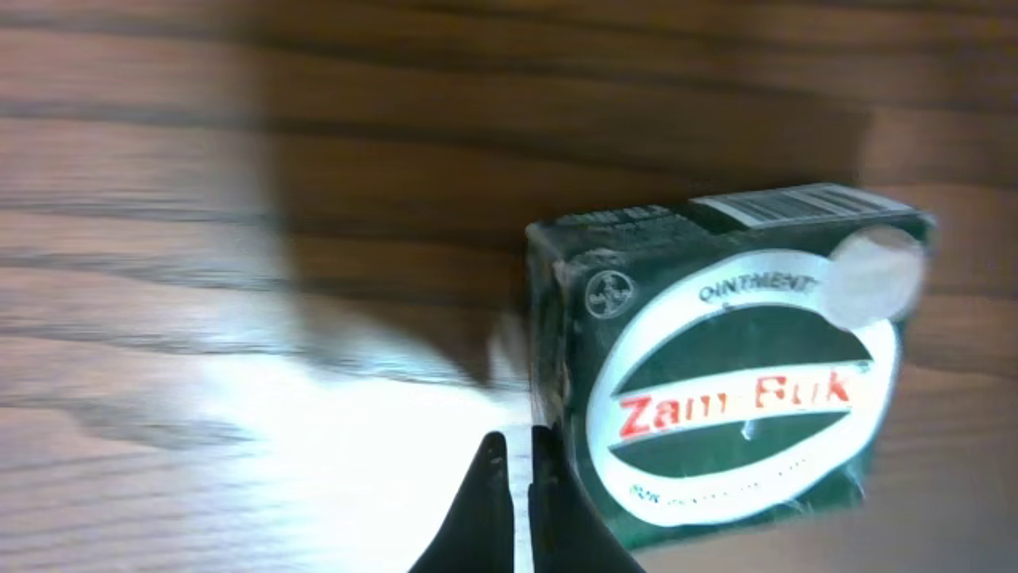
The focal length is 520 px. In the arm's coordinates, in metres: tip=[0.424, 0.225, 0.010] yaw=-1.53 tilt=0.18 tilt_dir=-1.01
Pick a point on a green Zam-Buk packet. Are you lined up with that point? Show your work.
Green Zam-Buk packet: pixel (722, 303)
Going straight down, the gripper lands at: (491, 422)
Error right in the picture ≈ 0.031 m
Error up in the picture ≈ 0.036 m
Picture right, in the arm's axes = (cos(yaw), sin(yaw)) = (cos(-1.53), sin(-1.53)) = (0.041, -0.999)
Picture up, in the arm's axes = (-sin(yaw), cos(yaw)) = (0.999, 0.041)
Move = error right × picture right + error up × picture up = 0.031 × (0.041, -0.999) + 0.036 × (0.999, 0.041) = (0.037, -0.029) m
New position = tip + move = (0.424, 0.225) + (0.037, -0.029) = (0.461, 0.196) m
Distance to move = √(0.037² + (-0.029)²) = 0.047 m
Lined up (within 0.02 m)? 0.047 ≥ 0.02, so no
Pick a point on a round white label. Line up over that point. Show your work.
Round white label: pixel (847, 387)
Going straight down, the gripper lands at: (491, 422)
Error right in the picture ≈ 0.058 m
Error up in the picture ≈ 0.019 m
Picture right, in the arm's axes = (cos(yaw), sin(yaw)) = (cos(-1.53), sin(-1.53)) = (0.041, -0.999)
Picture up, in the arm's axes = (-sin(yaw), cos(yaw)) = (0.999, 0.041)
Move = error right × picture right + error up × picture up = 0.058 × (0.041, -0.999) + 0.019 × (0.999, 0.041) = (0.021, -0.057) m
New position = tip + move = (0.424, 0.225) + (0.021, -0.057) = (0.445, 0.168) m
Distance to move = √(0.021² + (-0.057)²) = 0.061 m
Lined up before the move (within 0.02 m)? 0.061 ≥ 0.02, so no
